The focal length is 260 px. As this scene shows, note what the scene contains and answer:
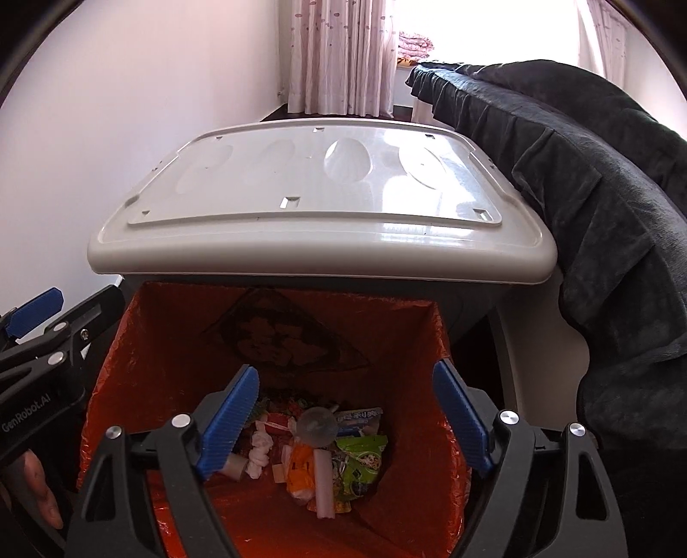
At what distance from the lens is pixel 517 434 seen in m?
0.058

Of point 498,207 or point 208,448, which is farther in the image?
point 498,207

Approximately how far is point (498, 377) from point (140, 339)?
0.578 metres

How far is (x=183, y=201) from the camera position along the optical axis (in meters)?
0.293

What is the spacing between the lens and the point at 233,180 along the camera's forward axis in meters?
0.322

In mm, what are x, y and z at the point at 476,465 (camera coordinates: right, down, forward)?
(39, 50, 60)

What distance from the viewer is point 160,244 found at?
0.752ft

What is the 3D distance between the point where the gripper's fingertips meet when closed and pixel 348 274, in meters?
0.118

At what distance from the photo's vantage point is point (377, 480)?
33.3 cm

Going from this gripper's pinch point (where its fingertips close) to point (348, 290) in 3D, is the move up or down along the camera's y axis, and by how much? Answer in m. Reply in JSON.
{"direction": "up", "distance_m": 0.044}

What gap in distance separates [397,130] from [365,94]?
158.1 centimetres

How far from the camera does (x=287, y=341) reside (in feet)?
1.054

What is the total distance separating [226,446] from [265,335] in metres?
0.253

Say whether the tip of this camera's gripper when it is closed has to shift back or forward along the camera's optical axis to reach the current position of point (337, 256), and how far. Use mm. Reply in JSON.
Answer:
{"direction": "forward", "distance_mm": 97}

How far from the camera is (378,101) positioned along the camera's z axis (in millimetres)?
1584

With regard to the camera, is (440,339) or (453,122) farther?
(453,122)

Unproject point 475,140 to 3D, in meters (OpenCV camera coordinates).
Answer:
(0.287, -0.351, 0.460)

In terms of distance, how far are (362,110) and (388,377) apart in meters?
2.020

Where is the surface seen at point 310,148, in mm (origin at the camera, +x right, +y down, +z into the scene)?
(-59, -251, 389)

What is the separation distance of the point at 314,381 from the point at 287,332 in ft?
0.391

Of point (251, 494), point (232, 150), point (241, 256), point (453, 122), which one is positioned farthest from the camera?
point (453, 122)

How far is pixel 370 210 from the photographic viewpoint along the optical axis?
271 millimetres

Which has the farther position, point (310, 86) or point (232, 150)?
point (310, 86)

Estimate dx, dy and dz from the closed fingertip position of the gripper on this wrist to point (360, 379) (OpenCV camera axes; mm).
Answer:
(20, 76, 227)

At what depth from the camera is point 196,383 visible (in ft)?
1.195

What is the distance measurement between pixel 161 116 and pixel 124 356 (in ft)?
2.720

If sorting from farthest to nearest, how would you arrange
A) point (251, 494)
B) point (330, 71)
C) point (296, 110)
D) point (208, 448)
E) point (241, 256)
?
1. point (296, 110)
2. point (330, 71)
3. point (251, 494)
4. point (241, 256)
5. point (208, 448)
